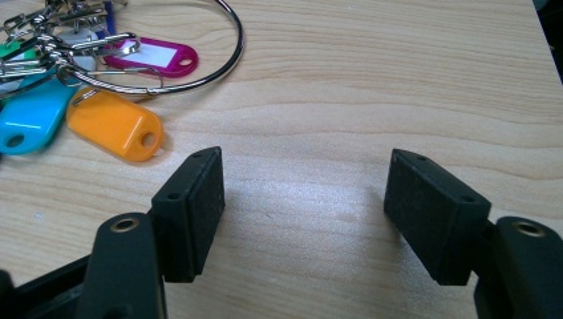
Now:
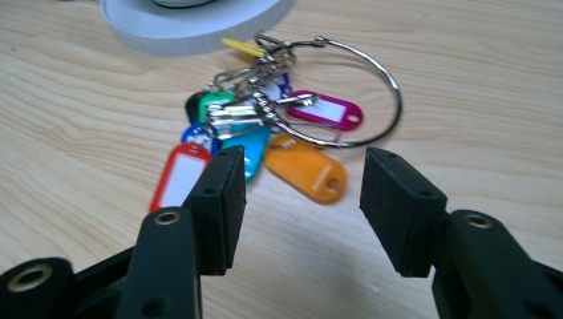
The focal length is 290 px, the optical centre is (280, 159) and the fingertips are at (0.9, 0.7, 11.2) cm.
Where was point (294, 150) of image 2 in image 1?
[101, 105]
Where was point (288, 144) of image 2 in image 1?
[94, 98]
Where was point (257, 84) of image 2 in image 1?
[44, 25]
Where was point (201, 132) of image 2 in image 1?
out of view
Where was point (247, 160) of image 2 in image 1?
[41, 123]
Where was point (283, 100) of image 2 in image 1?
[83, 44]
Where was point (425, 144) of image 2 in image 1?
[266, 82]
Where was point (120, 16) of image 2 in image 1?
out of view
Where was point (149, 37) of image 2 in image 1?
out of view
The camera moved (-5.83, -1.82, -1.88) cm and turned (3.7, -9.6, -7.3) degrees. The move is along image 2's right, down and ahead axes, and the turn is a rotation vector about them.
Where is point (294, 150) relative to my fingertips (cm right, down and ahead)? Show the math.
Match in image 1: (101, 105)
Lens distortion: small
With the camera's turn undone = (101, 105) rotated by (-3.7, 9.6, 7.3) degrees = (170, 110)
Parallax in x = 170 − 294 = -124 px
Pixels from centre = 170 − 280 = -110 px
Depth = (focal length × move right − pixels from centre × move ahead) / parallax = (290 × (-5.83) − (-110) × (-1.88)) / (-124) = (-1690.7 − 206.8) / (-124) = -1897.5 / (-124) = 15.3 cm
Right of the camera = (x − centre x) × depth / focal length = (294 − 280) × 15.3 / 290 = 0.7 cm
Down from the camera = (y − centre y) × depth / focal length = (150 − 159) × 15.3 / 290 = -0.5 cm
Offset = (right, down, depth) − fingertips = (0.7, -0.5, 15.3) − (0.9, 0.7, 11.2) = (-0.2, -1.2, 4.1) cm
If I closed now, would that point be between the fingertips? no
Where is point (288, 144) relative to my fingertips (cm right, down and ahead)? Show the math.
Match in image 1: (94, 98)
Lens distortion: small
With the camera's turn undone = (94, 98) rotated by (-3.7, 9.6, 7.3) degrees = (165, 104)
Parallax in x = 165 − 288 = -123 px
Pixels from centre = 165 − 280 = -115 px
Depth = (focal length × move right − pixels from centre × move ahead) / parallax = (290 × (-5.83) − (-115) × (-1.88)) / (-123) = (-1690.7 − 216.2) / (-123) = -1906.9 / (-123) = 15.5 cm
Right of the camera = (x − centre x) × depth / focal length = (288 − 280) × 15.5 / 290 = 0.4 cm
Down from the camera = (y − centre y) × depth / focal length = (144 − 159) × 15.5 / 290 = -0.8 cm
Offset = (right, down, depth) − fingertips = (0.4, -0.8, 15.5) − (0.9, 0.7, 11.2) = (-0.5, -1.5, 4.3) cm
If I closed now, would that point be between the fingertips? no
